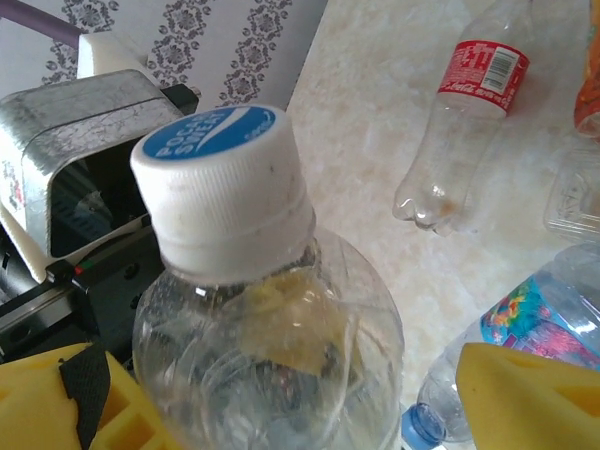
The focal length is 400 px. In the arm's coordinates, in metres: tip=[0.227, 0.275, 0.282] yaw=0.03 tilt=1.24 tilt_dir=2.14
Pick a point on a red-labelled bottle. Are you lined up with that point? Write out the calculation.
Red-labelled bottle: at (465, 94)
Where the gripper would land if it went straight down: right of the picture
Gap right in the picture ≈ -0.029 m
Gap up in the picture ≈ 0.228 m
Picture right, in the arm's axes = (cos(yaw), sin(yaw)) = (cos(0.03), sin(0.03)) = (1.000, 0.030)
Picture up, in the arm's axes = (-sin(yaw), cos(yaw)) = (-0.030, 1.000)
Move = gap right × picture right + gap up × picture up = -0.029 × (1.000, 0.030) + 0.228 × (-0.030, 1.000) = (-0.036, 0.227) m
Goal = tip + move = (0.227, 0.275) + (-0.036, 0.227) = (0.191, 0.502) m
Distance to move = √((-0.036)² + 0.227²) = 0.230 m
Lined up (within 0.02 m)? 0.230 ≥ 0.02, so no
